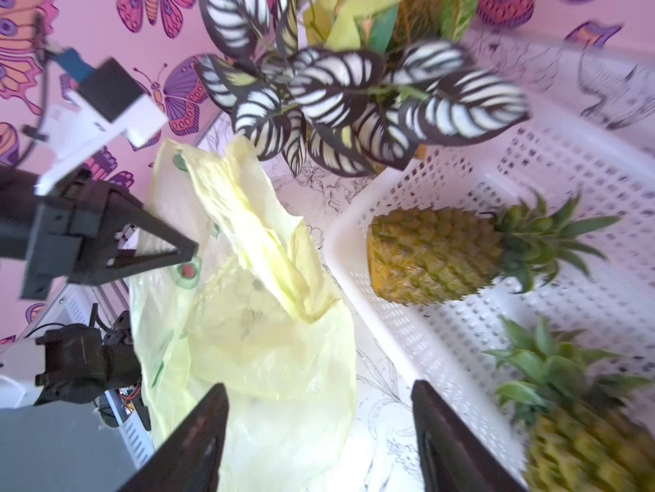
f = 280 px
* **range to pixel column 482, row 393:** 0.313 metres
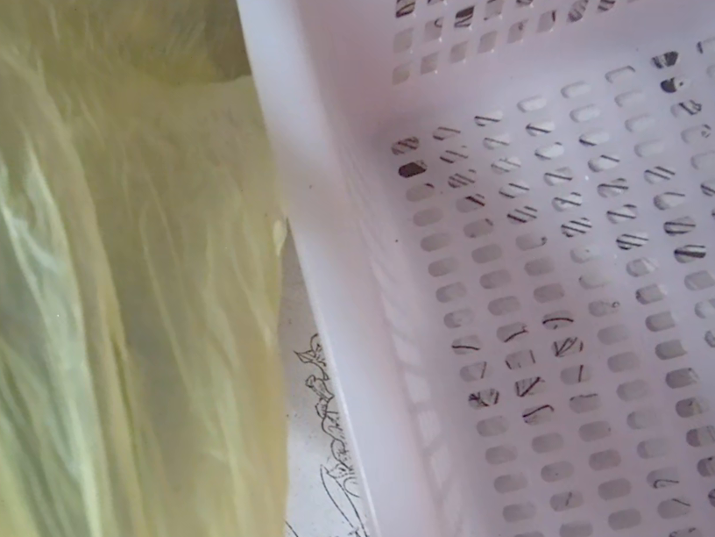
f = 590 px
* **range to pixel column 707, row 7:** 0.269 metres
